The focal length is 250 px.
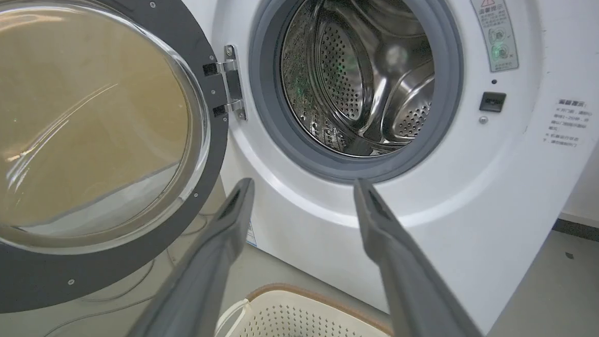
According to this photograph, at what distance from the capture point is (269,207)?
576 millimetres

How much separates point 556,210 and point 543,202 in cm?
1.5

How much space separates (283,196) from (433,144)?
30.4cm

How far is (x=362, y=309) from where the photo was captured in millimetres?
544

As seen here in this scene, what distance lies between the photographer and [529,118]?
257mm

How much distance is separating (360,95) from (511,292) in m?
0.570

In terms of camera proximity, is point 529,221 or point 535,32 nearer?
point 535,32

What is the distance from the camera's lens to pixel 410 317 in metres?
0.060

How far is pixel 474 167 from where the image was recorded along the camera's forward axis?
1.046ft

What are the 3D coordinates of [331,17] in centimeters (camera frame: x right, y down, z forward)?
(8.9, -41.4, 69.1)

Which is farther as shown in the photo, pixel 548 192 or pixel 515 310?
pixel 515 310

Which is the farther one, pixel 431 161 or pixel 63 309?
pixel 63 309

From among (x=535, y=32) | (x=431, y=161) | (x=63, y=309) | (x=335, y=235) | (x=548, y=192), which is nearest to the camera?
(x=535, y=32)

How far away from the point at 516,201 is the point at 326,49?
62.0cm

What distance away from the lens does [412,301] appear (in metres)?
0.063

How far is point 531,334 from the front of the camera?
484 millimetres

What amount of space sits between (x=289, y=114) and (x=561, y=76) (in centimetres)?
40.4

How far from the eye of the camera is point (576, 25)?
0.204 m

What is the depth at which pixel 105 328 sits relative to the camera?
0.564 metres

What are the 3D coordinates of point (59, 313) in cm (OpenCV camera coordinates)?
(-60.0, 36.3, 59.7)

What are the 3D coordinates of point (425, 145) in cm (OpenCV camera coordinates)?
(17.0, -3.1, 34.1)

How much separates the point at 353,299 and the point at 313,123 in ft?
1.560

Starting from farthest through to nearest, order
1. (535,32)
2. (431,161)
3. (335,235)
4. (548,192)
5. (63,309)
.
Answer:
(63,309)
(335,235)
(431,161)
(548,192)
(535,32)
